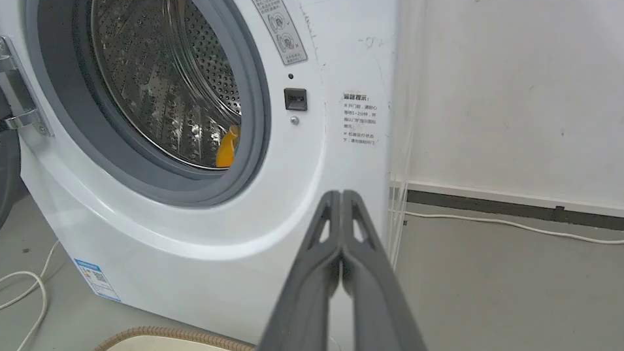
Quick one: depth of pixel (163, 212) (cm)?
about 49 centimeters

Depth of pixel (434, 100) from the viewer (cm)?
about 76 centimeters

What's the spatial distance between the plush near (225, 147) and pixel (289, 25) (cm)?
about 37 centimeters

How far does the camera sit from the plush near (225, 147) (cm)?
about 61 centimeters

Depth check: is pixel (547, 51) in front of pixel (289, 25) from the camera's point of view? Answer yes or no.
no

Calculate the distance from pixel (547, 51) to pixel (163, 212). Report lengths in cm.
about 79 centimeters

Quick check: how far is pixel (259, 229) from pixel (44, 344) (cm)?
about 58 centimeters

